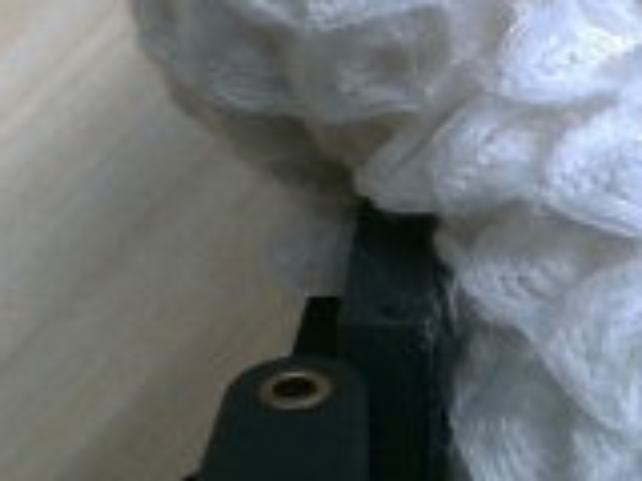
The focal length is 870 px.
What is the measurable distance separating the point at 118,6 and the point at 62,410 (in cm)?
7.0

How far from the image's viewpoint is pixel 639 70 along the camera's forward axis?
6.8 centimetres

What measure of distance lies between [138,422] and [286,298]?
2.9 centimetres

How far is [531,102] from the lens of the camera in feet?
0.222

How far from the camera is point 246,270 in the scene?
14.5cm

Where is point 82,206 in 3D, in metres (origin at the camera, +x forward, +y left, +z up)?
(0.146, 0.037, 0.006)

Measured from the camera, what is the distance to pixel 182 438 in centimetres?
13.6

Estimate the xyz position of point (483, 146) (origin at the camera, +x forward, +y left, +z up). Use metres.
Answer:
(0.069, -0.013, 0.008)

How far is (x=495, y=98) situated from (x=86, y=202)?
0.094 m

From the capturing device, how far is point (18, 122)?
0.150 metres

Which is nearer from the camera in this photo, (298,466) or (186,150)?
(298,466)

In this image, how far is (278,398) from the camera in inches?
2.72

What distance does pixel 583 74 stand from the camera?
0.067 metres

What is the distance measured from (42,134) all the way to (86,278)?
26 millimetres

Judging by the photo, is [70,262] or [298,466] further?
[70,262]

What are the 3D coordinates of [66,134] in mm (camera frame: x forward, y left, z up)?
(150, 41, 18)

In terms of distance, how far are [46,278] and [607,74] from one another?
0.330ft

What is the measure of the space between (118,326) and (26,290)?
15mm

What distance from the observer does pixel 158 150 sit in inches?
5.90

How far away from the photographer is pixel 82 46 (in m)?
0.155
